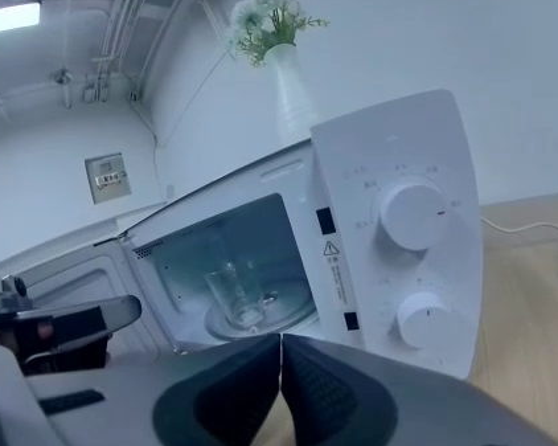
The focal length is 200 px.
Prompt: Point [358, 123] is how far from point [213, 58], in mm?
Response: Best guess: 1817mm.

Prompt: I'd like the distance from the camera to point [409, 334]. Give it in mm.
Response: 111mm, roughly.

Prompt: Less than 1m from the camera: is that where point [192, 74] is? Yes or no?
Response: No.

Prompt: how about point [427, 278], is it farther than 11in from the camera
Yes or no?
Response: No.

